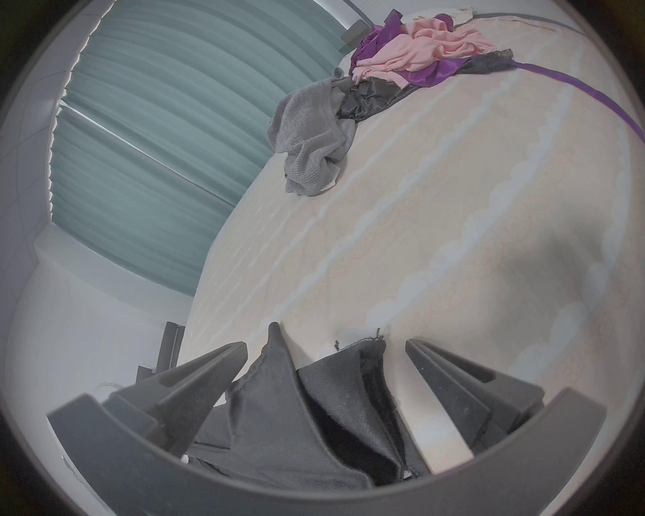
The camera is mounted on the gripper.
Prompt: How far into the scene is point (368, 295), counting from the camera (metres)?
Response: 0.12 metres

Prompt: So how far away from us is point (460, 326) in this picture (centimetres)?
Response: 7 centimetres

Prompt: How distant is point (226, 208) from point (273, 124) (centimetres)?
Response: 151 centimetres

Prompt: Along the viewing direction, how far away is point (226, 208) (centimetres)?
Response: 149 centimetres

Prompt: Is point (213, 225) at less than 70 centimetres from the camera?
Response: nope

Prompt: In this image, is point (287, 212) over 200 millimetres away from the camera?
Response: yep

